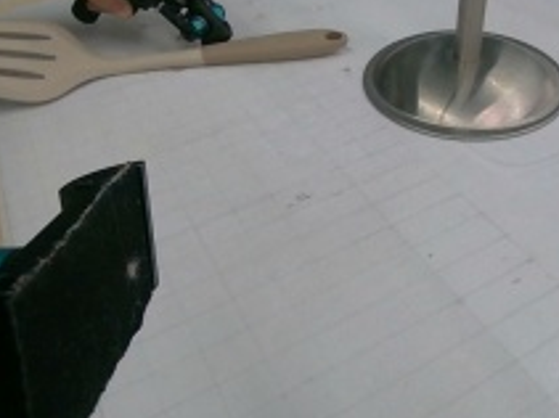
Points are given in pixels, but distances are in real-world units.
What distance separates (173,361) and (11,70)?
308 mm

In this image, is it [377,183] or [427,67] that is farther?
[427,67]

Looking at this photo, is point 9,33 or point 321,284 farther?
point 9,33

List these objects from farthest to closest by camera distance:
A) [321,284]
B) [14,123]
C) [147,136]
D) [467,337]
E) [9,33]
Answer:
[9,33] > [14,123] > [147,136] > [321,284] > [467,337]

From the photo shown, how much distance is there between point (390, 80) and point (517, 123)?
9.7cm

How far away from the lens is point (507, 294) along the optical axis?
27.4 cm

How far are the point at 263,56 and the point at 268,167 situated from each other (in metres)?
0.13

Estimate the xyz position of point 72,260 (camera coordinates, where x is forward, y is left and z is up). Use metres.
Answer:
(0.074, 0.025, -0.006)

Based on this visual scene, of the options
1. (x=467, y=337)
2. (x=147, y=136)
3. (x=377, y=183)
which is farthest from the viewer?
(x=147, y=136)

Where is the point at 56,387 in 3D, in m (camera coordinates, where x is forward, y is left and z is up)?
(0.071, 0.026, -0.021)

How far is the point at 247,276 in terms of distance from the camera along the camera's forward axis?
0.30 m

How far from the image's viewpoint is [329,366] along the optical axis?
259 millimetres

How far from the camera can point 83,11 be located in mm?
499

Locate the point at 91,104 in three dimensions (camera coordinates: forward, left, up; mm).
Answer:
(439, 140, 79)

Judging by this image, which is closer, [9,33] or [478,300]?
[478,300]

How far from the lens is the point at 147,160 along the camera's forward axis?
1.256 feet

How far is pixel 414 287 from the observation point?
28.4 cm

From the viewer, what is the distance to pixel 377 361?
0.26 metres

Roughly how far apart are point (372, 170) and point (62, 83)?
0.26 meters

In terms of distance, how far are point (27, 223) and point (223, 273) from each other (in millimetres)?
130

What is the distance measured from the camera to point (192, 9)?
457mm

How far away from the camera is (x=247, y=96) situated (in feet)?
1.39

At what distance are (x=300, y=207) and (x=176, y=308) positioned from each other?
90mm
